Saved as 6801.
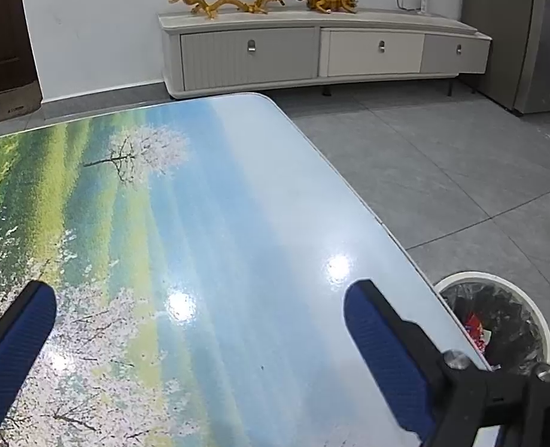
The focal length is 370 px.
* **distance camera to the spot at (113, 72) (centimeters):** 144.6
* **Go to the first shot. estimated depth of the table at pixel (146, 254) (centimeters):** 27.7
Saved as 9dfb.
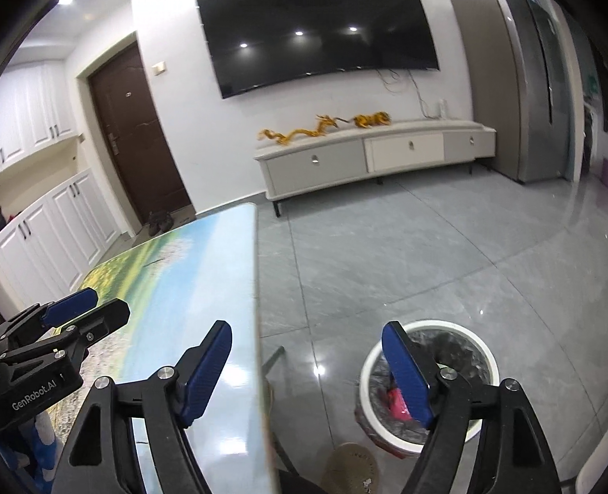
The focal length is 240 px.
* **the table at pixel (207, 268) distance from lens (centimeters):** 35.2
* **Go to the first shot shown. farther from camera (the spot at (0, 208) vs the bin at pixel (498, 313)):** bin at pixel (498, 313)
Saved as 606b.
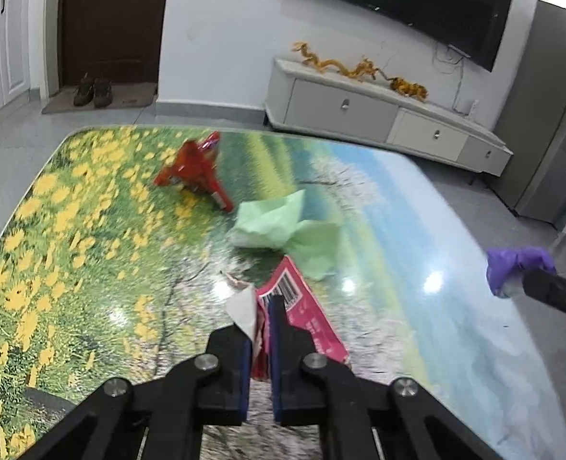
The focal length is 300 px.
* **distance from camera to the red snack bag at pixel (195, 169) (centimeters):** 24.8
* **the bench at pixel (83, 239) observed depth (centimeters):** 22.1
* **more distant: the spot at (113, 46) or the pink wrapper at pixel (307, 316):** spot at (113, 46)
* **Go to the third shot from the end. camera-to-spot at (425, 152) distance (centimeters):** 136.0
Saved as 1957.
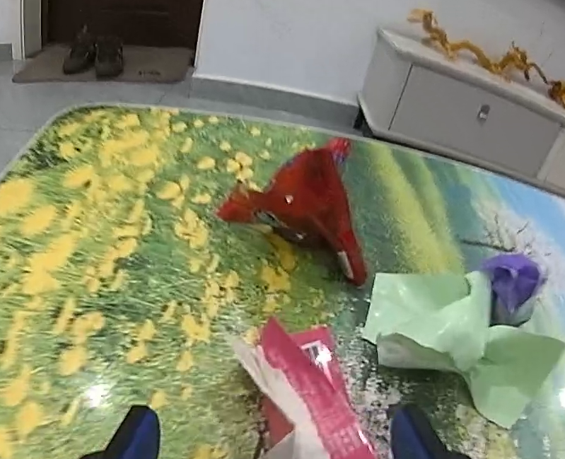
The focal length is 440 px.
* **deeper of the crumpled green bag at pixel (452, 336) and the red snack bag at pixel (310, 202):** red snack bag
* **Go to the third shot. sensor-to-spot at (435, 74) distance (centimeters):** 152.8
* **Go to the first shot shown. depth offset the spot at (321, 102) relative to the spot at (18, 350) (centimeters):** 157.7
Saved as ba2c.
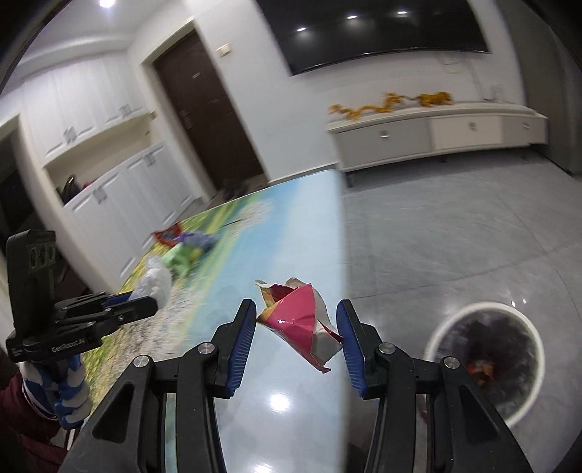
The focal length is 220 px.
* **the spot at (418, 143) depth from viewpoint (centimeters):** 112.4
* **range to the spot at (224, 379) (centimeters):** 6.5
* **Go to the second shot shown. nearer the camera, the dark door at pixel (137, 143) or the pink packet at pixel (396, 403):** pink packet
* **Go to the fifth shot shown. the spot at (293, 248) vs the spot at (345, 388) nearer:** spot at (345, 388)
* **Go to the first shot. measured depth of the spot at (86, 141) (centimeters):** 40.0
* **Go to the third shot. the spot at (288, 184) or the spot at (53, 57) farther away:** spot at (53, 57)
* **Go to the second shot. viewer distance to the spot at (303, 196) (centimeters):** 169.8
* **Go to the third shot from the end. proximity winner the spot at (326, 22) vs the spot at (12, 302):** spot at (12, 302)
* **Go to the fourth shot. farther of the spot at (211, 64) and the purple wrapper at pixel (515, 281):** spot at (211, 64)
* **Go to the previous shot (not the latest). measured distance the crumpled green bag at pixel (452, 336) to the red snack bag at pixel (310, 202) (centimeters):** 8.8
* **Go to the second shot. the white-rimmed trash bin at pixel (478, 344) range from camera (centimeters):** 31.7
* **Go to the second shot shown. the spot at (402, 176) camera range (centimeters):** 164.6
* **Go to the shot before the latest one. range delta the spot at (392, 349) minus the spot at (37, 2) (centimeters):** -157.9
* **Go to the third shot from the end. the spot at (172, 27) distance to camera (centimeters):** 116.0
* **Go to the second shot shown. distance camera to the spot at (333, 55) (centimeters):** 117.2
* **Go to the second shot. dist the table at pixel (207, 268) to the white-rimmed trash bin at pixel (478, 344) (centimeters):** 48.0
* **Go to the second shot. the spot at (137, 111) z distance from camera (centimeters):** 166.3
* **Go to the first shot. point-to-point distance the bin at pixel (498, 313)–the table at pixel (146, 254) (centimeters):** 54.9
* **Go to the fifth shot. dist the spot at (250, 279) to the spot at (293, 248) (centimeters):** 7.3
